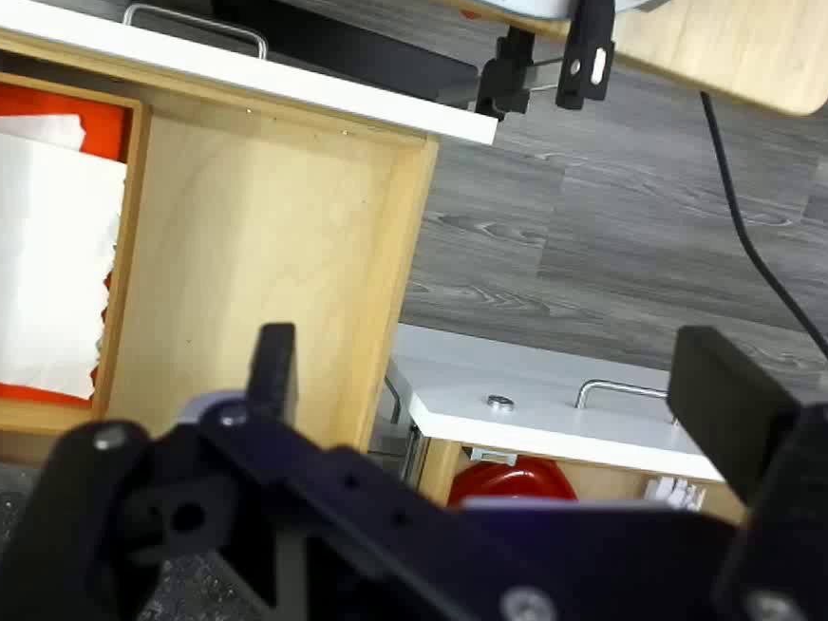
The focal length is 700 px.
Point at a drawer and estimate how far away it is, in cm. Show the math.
Pixel: (282, 154)
Opposite edges: (44, 452), (151, 33)
Size in pixels = √((151 - 44)² + (452 - 33)²) = 432 px
Actual size ≈ 32.2 cm
Depth = focal length × actual size / size in pixels = 700 × 32.2 / 432 = 52.2 cm
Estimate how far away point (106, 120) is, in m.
0.53
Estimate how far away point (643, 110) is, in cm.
138.9
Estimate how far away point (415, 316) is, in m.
1.40
